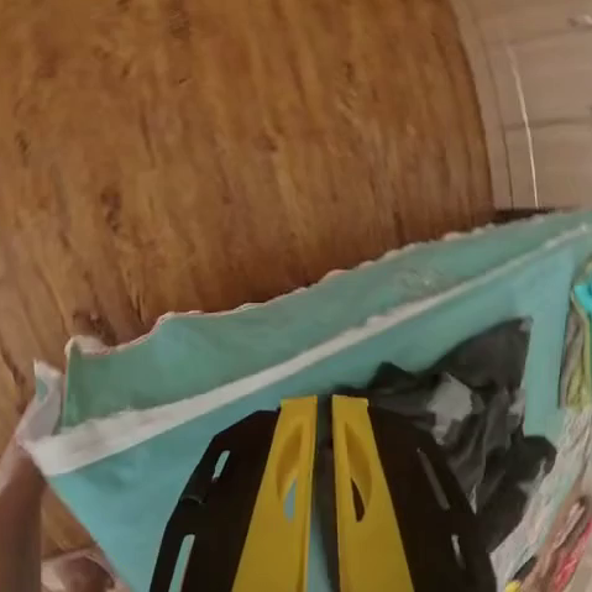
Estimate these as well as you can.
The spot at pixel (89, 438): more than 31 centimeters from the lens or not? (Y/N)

N.

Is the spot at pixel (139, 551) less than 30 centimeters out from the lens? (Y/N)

Y.

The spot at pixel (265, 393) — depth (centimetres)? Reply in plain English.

18.0 centimeters.

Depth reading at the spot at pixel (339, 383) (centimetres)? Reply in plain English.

The depth is 20.8 centimeters.

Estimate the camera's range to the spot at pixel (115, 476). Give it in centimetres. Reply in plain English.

It's about 13.7 centimeters away.

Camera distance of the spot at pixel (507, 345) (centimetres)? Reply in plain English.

The depth is 32.2 centimeters.

